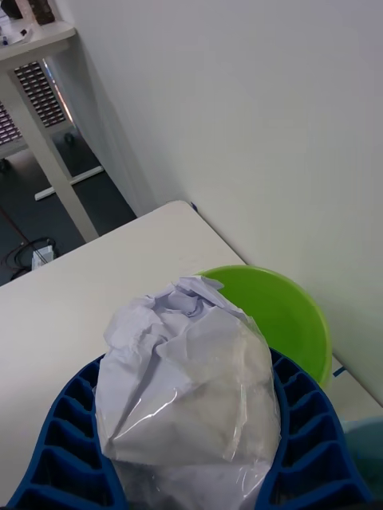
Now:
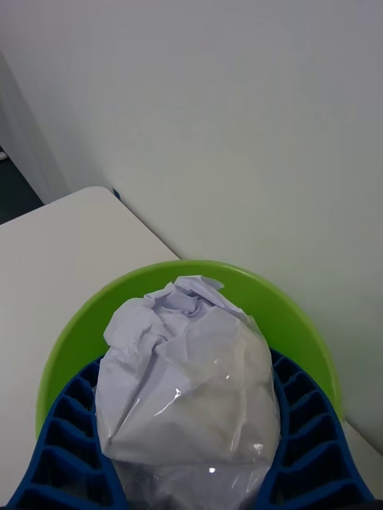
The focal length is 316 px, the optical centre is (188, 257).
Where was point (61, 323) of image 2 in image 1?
hidden
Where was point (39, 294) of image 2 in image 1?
[134, 287]
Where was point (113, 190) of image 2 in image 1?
[191, 204]
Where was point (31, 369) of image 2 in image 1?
hidden
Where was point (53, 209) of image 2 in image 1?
[144, 220]
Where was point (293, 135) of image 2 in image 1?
[323, 174]
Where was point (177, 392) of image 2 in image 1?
moved
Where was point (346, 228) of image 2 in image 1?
[366, 244]
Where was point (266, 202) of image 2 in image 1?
[308, 221]
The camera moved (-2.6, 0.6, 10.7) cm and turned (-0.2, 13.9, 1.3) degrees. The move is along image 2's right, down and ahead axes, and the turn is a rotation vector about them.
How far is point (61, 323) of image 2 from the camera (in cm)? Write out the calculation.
In image 1: hidden, so can't triangulate
Depth ≈ 44.7 cm
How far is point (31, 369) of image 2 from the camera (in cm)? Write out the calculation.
In image 1: hidden, so can't triangulate
Depth ≈ 40.3 cm
